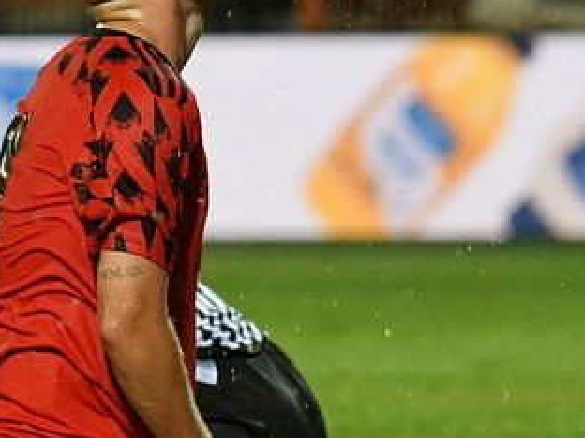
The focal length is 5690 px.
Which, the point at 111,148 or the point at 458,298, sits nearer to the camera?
the point at 111,148

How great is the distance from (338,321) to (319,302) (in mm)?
1879

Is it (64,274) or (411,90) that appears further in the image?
(411,90)

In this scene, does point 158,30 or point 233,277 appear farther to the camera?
point 233,277

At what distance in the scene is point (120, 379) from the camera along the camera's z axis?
30.0 feet

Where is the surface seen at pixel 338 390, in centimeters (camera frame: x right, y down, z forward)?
(20, 76, 2526)

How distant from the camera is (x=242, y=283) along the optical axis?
3512 cm

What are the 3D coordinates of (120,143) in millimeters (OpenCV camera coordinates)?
(-275, -122, 9132)

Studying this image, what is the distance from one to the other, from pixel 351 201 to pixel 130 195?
98.5 feet

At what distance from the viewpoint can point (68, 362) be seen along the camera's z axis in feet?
31.0

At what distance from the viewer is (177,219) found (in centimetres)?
923

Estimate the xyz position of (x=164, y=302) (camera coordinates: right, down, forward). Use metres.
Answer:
(-0.21, 0.13, 9.10)

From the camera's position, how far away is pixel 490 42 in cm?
3960

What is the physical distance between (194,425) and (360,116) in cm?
2999

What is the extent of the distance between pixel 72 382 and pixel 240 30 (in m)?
32.4

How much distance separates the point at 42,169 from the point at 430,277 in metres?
27.4

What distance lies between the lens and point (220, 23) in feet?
139

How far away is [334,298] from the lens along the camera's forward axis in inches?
1323

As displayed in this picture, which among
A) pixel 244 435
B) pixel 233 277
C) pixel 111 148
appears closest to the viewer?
pixel 111 148

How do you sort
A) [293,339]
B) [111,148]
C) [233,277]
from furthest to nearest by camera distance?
[233,277]
[293,339]
[111,148]

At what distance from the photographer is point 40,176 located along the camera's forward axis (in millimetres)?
9442

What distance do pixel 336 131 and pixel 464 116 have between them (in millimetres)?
901

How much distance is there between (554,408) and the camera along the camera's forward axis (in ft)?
77.5
